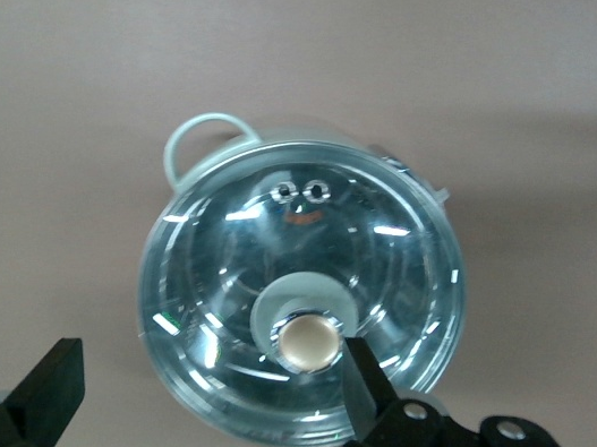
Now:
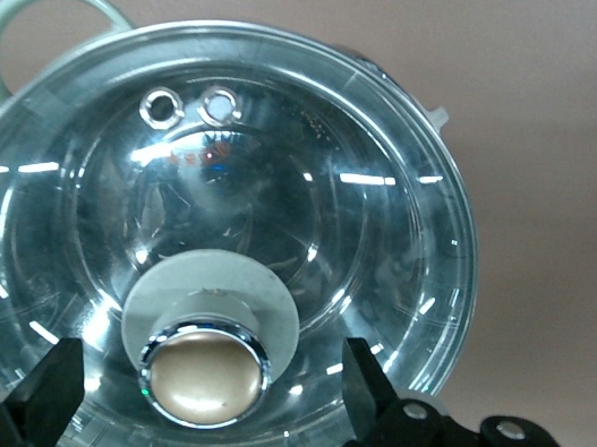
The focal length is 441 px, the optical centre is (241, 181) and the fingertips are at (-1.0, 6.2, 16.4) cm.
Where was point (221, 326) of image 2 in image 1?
[319, 314]
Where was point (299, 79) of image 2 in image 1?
[358, 173]
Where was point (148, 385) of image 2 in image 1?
[278, 348]
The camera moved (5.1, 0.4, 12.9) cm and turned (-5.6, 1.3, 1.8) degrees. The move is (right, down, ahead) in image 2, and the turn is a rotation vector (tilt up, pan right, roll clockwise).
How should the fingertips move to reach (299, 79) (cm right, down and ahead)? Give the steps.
Same point in image 1: (358, 173)
Lens distortion: small
With the camera's turn undone = (358, 173) rotated by (5.6, -1.3, -1.8) degrees = (347, 126)
Parallax in x = 347 - 299 = 48 px
Pixels from centre = 347 - 241 = 106 px
Depth = (focal length · move right - pixels from centre · move ahead) / parallax = (441 · 5.1 - 106 · 12.9) / 48 = (2249.1 - 1367.4) / 48 = 881.7 / 48 = 18.4 cm
Right of the camera = (x - centre x) · depth / focal length = (299 - 241) · 18.4 / 441 = 2.4 cm
Down from the camera = (y - centre y) · depth / focal length = (79 - 181) · 18.4 / 441 = -4.3 cm
From the fingertips = (right, down, depth) - fingertips = (2.4, -4.3, 18.4) - (-1.0, 6.2, 16.4) = (3.4, -10.5, 2.0) cm
If I closed now, would that point be between the fingertips? no
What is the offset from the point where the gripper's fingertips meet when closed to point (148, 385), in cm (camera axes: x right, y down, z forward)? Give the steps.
Same point in image 1: (278, 348)
Lens distortion: small
With the camera's turn undone = (278, 348) rotated by (5.6, -1.3, -1.8) degrees = (271, 299)
Parallax in x = 271 - 148 = 123 px
Pixels from centre = 271 - 241 = 30 px
Depth = (focal length · move right - pixels from centre · move ahead) / parallax = (441 · 5.1 - 30 · 12.9) / 123 = (2249.1 - 387) / 123 = 1862.1 / 123 = 15.1 cm
Right of the camera = (x - centre x) · depth / focal length = (148 - 241) · 15.1 / 441 = -3.2 cm
Down from the camera = (y - centre y) · depth / focal length = (385 - 181) · 15.1 / 441 = 7.0 cm
From the fingertips = (right, down, depth) - fingertips = (-3.2, 7.0, 15.1) - (-1.0, 6.2, 16.4) = (-2.2, 0.8, -1.3) cm
If I closed now, would that point be between the fingertips? maybe
